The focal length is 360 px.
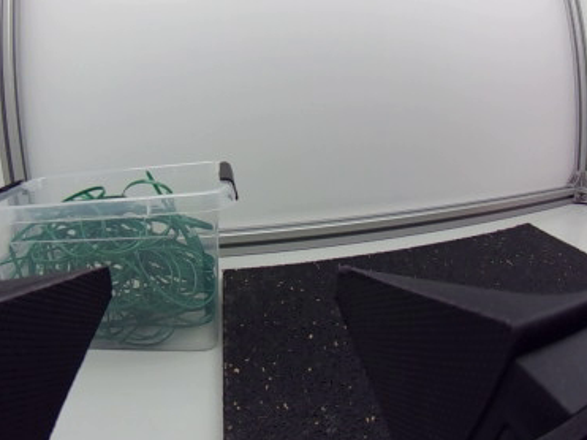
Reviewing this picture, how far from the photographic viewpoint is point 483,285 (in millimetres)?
432

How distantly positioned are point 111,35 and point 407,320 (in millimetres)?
636

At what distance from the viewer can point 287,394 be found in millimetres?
283

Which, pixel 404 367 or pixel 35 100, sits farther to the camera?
pixel 35 100

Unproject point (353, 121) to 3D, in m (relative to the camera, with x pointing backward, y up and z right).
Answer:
(-0.631, 0.176, 0.113)

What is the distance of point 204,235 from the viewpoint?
12.02 inches

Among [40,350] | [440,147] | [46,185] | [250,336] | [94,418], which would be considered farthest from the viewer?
[440,147]

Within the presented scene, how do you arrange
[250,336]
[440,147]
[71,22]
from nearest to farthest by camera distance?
[250,336]
[71,22]
[440,147]

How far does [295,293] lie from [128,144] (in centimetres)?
37.9

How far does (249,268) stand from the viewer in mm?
526

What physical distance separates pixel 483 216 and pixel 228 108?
570 millimetres

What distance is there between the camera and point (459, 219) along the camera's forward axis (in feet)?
2.266

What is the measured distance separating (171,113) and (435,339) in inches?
23.11

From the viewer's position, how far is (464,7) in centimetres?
60.9

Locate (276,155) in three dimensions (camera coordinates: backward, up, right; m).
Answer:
(-0.621, 0.112, -0.029)

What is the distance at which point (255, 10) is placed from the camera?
0.539 meters

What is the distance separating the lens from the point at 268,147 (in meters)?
0.614

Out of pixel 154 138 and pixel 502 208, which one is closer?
pixel 154 138

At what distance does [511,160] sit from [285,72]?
571 mm

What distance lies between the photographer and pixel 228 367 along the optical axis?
316 mm

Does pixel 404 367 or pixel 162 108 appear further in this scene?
pixel 162 108

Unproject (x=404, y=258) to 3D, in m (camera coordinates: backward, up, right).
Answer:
(-0.535, -0.061, 0.172)

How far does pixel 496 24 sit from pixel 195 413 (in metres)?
0.886
